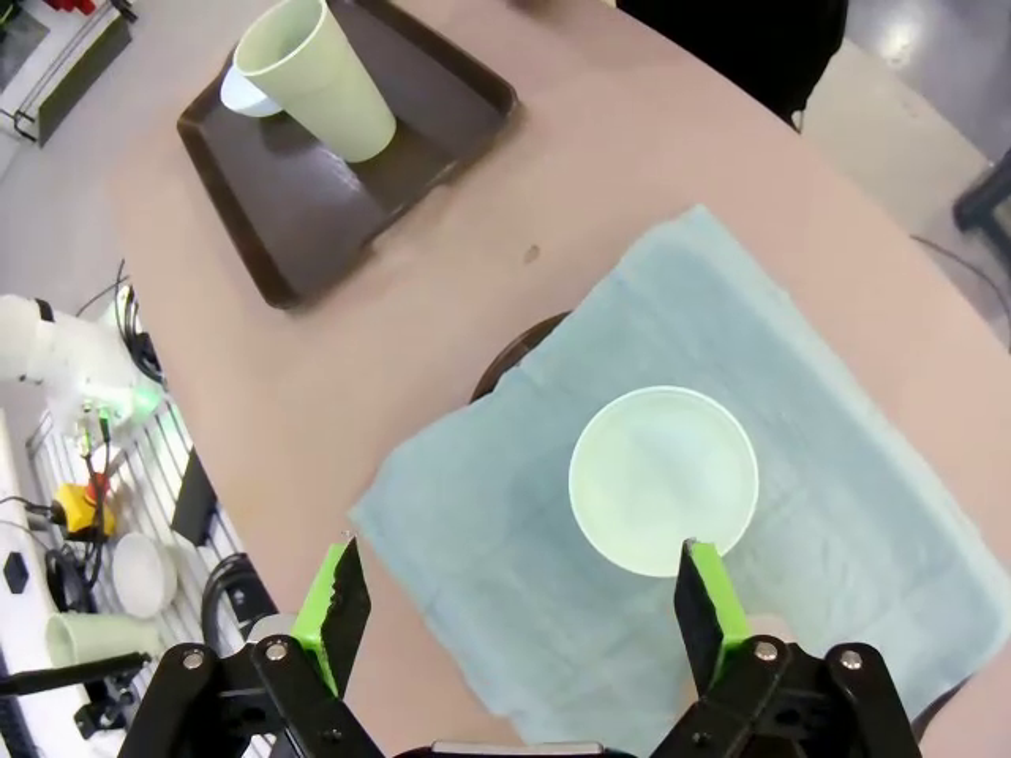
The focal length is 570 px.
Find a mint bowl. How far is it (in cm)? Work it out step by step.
Position in the image: (665, 479)
Edges: (575, 517), (751, 441)
Size in pixels = √((751 − 575)² + (517 − 441)²) = 192 px
Real size ≈ 11.4 cm
Depth = focal length × real size ÷ size in pixels = 570 × 11.4 ÷ 192 = 33.8 cm
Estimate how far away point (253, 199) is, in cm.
52.2
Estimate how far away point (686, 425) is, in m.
0.334
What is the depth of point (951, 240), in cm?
112.6
